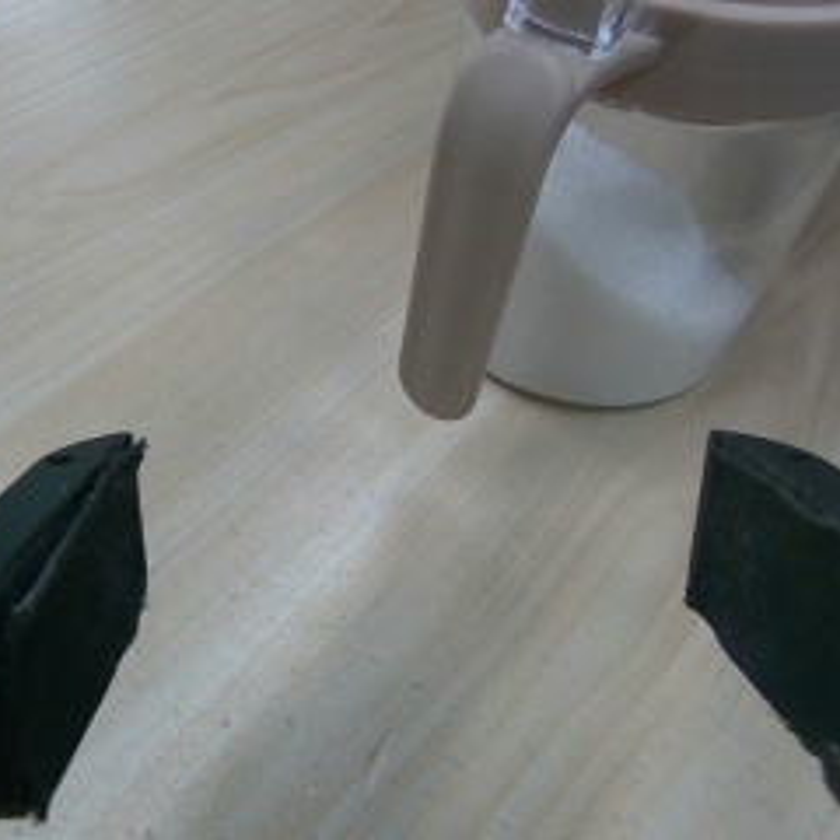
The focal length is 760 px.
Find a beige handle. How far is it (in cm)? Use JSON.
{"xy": [526, 78], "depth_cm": 10.6}
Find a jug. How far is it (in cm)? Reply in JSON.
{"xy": [666, 106], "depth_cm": 11.9}
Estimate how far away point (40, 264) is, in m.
0.208
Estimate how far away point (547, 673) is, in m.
0.144
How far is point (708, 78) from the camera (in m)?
0.114
